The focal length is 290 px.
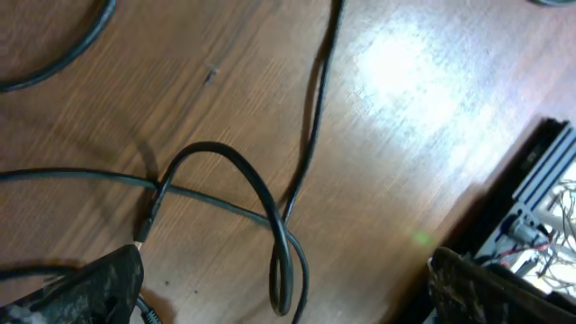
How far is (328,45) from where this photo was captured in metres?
0.216

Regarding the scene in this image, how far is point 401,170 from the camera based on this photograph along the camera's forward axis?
28.1 centimetres

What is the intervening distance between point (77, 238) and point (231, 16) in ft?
0.601

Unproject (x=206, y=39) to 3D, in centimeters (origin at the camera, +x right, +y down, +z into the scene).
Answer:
(-5.1, -7.8, 18.7)

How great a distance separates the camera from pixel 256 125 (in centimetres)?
21.7

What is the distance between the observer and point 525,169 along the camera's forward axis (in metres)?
0.328

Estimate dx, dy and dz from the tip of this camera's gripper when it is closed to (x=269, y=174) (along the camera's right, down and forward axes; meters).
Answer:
(-0.013, -0.024, 0.139)

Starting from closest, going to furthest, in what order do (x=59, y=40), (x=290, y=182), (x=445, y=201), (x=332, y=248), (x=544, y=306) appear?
(x=544, y=306)
(x=59, y=40)
(x=290, y=182)
(x=332, y=248)
(x=445, y=201)

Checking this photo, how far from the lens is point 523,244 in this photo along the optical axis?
1.133 ft

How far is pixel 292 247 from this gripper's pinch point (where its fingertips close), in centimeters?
17.7

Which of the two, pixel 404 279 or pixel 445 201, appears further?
pixel 404 279

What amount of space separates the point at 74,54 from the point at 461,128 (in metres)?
0.323

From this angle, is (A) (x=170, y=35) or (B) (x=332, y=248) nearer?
(A) (x=170, y=35)

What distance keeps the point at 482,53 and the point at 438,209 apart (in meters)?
0.162

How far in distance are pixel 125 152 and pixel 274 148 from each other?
0.339ft

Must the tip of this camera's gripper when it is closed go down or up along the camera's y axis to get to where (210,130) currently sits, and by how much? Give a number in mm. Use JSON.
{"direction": "up", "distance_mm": 56}

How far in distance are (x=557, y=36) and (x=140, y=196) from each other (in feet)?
1.368

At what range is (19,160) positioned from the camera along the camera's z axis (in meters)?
0.174

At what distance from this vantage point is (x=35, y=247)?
7.58 inches

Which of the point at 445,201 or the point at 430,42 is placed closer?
the point at 430,42

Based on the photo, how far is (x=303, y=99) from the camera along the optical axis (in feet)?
0.732

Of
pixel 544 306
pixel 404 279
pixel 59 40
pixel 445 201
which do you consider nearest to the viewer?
pixel 544 306

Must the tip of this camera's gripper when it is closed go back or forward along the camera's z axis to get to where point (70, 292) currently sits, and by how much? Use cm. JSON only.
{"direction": "back", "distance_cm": 2.9}

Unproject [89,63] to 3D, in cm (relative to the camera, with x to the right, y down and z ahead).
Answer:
(-11.5, -5.7, 17.0)

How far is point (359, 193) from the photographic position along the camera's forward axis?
272mm

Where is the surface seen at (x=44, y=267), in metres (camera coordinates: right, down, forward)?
(-0.165, 0.073, 0.198)

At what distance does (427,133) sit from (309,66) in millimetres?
141
